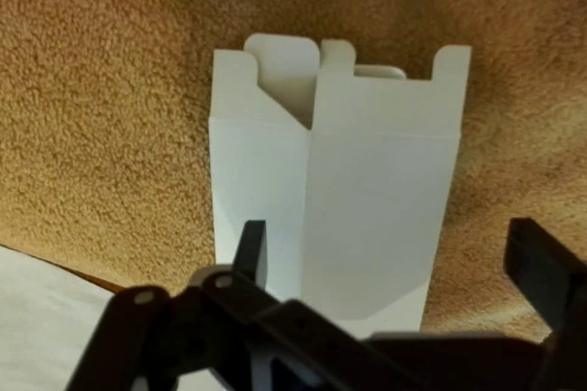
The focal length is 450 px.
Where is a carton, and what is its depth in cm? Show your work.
Position in the image: (375, 196)
Endpoints: (210, 177), (448, 194)
Size in the image = sqrt((448 - 210)**2 + (194 - 177)**2) = 239 px
True size ~ 9.1 cm
Depth = focal length * true size / size in the image = 450 * 9.1 / 239 = 17.1 cm
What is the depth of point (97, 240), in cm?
19.6
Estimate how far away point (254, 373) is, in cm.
9.7
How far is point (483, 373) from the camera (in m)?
0.086
